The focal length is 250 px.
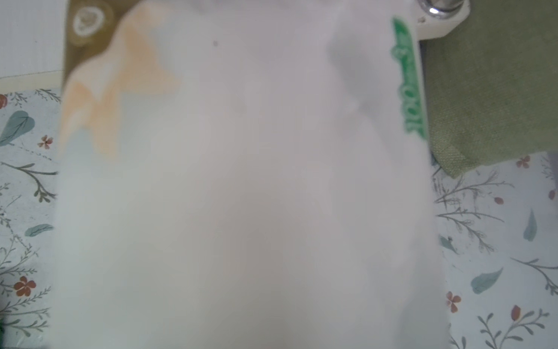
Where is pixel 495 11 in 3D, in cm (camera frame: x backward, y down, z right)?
(-16.4, -9.2, 13.0)

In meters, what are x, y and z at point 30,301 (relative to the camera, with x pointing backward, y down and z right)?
(-0.172, 0.088, -0.186)

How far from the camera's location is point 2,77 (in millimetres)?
127

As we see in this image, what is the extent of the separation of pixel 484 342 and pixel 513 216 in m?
0.102

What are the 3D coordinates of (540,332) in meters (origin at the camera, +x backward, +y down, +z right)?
(-0.231, 0.122, 0.214)

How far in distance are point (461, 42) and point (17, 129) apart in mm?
340

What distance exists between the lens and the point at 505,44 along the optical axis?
0.534 feet

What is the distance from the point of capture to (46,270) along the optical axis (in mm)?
176

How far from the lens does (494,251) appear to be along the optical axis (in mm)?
233

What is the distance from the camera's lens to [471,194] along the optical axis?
235 millimetres

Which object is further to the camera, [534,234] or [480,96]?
[534,234]

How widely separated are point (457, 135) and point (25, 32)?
11.88 inches

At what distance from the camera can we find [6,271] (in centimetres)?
17.2

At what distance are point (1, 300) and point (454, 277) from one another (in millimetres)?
354

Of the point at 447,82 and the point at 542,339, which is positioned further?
the point at 542,339

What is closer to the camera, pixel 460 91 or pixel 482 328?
pixel 460 91

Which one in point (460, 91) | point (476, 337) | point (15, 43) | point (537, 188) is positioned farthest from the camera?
point (537, 188)

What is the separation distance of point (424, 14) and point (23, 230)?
320 millimetres

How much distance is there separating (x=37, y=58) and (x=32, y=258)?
0.455 ft

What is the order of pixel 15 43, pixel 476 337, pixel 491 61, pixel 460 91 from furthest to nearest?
pixel 476 337
pixel 460 91
pixel 491 61
pixel 15 43

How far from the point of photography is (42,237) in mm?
178

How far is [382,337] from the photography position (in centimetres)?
5.5

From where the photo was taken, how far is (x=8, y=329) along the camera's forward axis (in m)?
0.168
